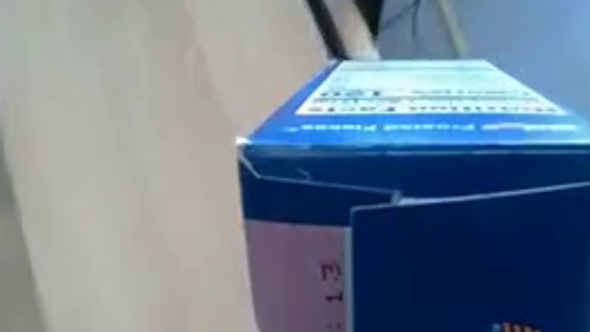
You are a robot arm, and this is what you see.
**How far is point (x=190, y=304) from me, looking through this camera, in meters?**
Point (x=190, y=304) sits about 0.374 m away.

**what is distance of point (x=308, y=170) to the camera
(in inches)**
The camera is 3.0 in from point (x=308, y=170).

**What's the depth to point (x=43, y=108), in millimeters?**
That's 429 mm.

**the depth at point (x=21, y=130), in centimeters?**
Looks like 42.1 cm.

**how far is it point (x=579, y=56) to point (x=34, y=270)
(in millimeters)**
Best guess: 1466 mm.

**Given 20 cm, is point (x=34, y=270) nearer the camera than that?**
no

